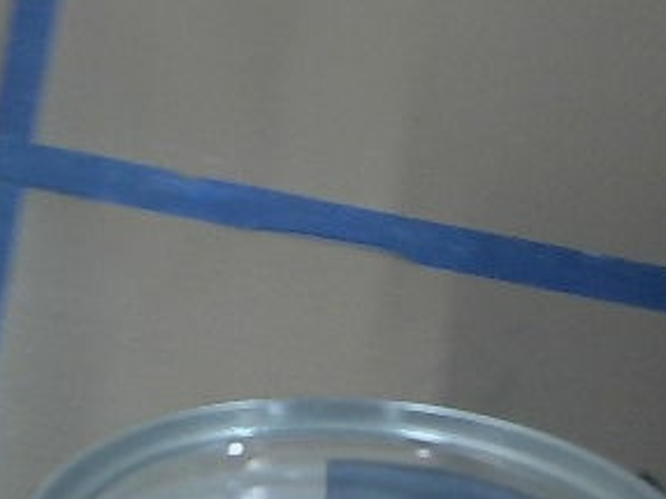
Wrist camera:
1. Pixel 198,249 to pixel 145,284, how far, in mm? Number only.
14
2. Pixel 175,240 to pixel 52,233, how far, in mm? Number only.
27
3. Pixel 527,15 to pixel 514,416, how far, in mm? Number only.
88
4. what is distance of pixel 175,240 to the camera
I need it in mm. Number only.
236
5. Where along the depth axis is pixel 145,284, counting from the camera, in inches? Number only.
9.3
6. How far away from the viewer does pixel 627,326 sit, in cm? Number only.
24.6
